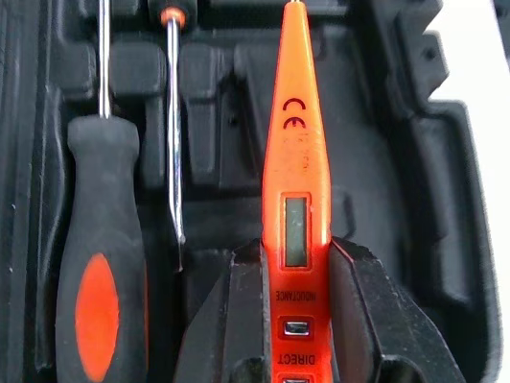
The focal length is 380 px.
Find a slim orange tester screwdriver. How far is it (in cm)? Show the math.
Location: (295, 192)
Edges: (262, 208), (330, 208)
Size in pixels = 330 − 262 = 68 px
Real size ≈ 1.6 cm
Distance = focal length × real size / size in pixels = 380 × 1.6 / 68 = 8.9 cm
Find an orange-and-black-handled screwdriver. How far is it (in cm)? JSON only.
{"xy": [103, 318], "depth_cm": 10.0}
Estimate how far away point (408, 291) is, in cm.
13.4
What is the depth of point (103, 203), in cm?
10.8
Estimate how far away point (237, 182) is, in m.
0.13
